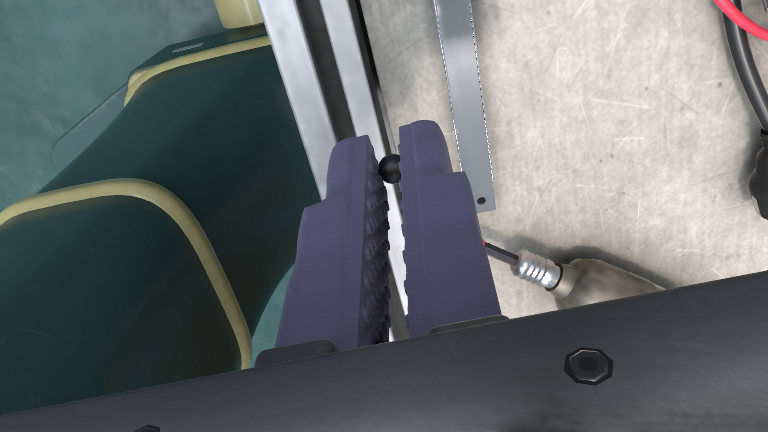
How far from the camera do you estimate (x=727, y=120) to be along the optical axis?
0.308 m

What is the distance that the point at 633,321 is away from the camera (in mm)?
61

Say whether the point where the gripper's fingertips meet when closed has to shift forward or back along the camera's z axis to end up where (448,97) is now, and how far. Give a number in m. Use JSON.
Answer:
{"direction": "forward", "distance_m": 0.150}

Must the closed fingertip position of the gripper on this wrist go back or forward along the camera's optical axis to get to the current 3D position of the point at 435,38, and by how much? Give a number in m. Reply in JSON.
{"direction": "forward", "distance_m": 0.136}

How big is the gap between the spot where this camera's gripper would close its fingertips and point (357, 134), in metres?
0.163

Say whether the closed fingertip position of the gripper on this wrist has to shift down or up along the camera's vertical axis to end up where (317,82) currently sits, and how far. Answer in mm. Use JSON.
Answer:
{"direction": "up", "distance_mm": 55}

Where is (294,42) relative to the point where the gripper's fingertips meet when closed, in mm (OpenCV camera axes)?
(-48, -73, 135)

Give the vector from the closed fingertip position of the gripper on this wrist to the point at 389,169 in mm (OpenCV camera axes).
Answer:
(-1, 3, -6)

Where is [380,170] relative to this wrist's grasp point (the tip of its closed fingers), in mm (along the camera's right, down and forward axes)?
(-3, 3, -5)

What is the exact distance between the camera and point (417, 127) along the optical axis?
140 millimetres

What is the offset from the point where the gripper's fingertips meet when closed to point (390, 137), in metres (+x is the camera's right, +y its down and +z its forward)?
(0.002, -0.033, 0.194)

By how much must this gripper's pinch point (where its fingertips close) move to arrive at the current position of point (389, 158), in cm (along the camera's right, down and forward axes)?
(-0.1, 0.0, -0.6)

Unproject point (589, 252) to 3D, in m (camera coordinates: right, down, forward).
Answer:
(0.128, 0.023, 0.353)

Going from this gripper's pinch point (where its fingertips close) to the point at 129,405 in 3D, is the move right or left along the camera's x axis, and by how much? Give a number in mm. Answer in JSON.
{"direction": "left", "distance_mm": 34}

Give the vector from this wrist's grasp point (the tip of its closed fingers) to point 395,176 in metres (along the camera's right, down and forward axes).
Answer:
(0.001, 0.004, -0.005)

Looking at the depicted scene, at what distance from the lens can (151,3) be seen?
106.3 cm

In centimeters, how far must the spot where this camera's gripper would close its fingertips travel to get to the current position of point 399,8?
15.7
